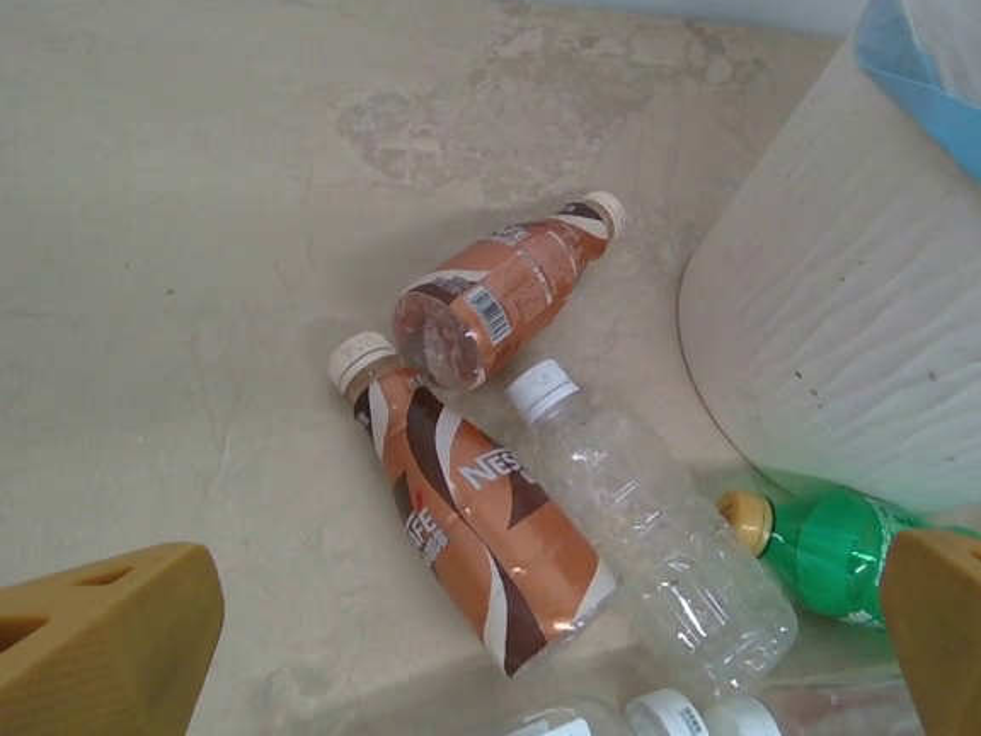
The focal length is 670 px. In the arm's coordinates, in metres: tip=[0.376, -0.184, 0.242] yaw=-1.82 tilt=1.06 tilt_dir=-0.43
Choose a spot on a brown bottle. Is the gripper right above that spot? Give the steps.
Brown bottle: pixel (467, 314)
Spot straight below the gripper: (376, 686)
Error right in the image ≈ 0.013 m
Error up in the image ≈ 0.144 m
Image right, in the arm's axes = (cos(yaw), sin(yaw)) = (cos(-1.82), sin(-1.82)) = (-0.247, -0.969)
Image up, in the arm's axes = (-sin(yaw), cos(yaw)) = (0.969, -0.247)
Move = error right × image right + error up × image up = 0.013 × (-0.247, -0.969) + 0.144 × (0.969, -0.247) = (0.136, -0.048) m
Goal = tip + move = (0.376, -0.184) + (0.136, -0.048) = (0.512, -0.232) m
Length of the move = √(0.136² + (-0.048)²) = 0.144 m
Lined up (within 0.02 m)? 0.144 ≥ 0.02, so no
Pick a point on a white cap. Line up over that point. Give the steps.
White cap: pixel (542, 385)
Spot straight below the gripper: (376, 686)
Error right in the image ≈ 0.056 m
Error up in the image ≈ 0.126 m
Image right, in the arm's axes = (cos(yaw), sin(yaw)) = (cos(-1.82), sin(-1.82)) = (-0.247, -0.969)
Image up, in the arm's axes = (-sin(yaw), cos(yaw)) = (0.969, -0.247)
Move = error right × image right + error up × image up = 0.056 × (-0.247, -0.969) + 0.126 × (0.969, -0.247) = (0.108, -0.085) m
Goal = tip + move = (0.376, -0.184) + (0.108, -0.085) = (0.484, -0.269) m
Length of the move = √(0.108² + (-0.085)²) = 0.137 m
Lined up before moving (within 0.02 m)? 0.137 ≥ 0.02, so no
